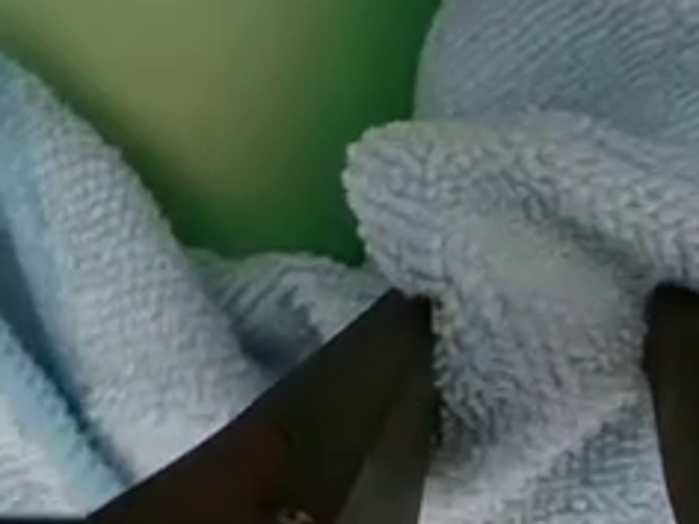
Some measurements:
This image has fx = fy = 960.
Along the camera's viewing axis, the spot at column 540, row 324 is 10.1 centimeters out.
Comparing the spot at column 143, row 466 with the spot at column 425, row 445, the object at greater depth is the spot at column 143, row 466.
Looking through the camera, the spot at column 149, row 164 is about 14.0 centimeters away.
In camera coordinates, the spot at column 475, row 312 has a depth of 10.1 centimeters.
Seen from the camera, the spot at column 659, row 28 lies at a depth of 11.4 centimeters.
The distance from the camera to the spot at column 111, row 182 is 12.9 centimeters.
